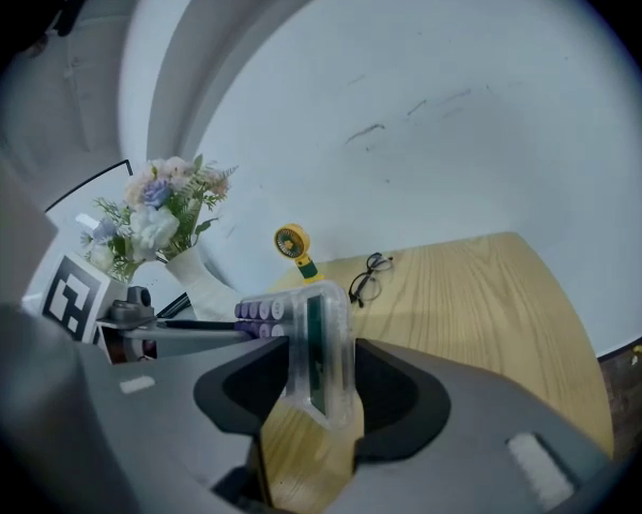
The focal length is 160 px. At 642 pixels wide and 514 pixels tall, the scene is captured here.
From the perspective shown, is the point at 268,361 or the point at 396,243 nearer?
the point at 268,361

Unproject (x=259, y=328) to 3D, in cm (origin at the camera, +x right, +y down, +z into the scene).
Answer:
(-5.0, 5.7, 11.9)

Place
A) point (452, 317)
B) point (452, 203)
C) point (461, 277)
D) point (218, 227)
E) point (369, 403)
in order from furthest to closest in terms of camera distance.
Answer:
1. point (218, 227)
2. point (452, 203)
3. point (461, 277)
4. point (452, 317)
5. point (369, 403)

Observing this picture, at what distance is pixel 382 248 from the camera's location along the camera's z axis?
0.346 metres

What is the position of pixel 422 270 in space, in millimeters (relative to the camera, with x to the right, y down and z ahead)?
(164, 21, 237)

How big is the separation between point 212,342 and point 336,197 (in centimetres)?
32.9

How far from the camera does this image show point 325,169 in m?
0.317

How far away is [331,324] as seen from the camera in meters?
0.085

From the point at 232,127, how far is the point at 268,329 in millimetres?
526

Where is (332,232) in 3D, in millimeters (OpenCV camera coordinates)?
(27, -59, 391)

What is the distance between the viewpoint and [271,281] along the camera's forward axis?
2.127 ft

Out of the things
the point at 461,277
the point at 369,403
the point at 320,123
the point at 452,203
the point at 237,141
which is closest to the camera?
the point at 369,403

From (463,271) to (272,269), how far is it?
56.4cm

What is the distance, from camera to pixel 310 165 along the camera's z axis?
327 millimetres

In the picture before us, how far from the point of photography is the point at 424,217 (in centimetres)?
27.0

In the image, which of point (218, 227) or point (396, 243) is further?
point (218, 227)

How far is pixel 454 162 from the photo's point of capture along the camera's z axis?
0.197 meters

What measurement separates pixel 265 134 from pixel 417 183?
356mm

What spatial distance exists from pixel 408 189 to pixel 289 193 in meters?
0.274

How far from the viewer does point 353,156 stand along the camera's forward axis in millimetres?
278

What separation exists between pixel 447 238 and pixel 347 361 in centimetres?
30.8

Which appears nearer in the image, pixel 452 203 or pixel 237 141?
pixel 452 203

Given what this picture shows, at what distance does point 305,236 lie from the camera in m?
0.317
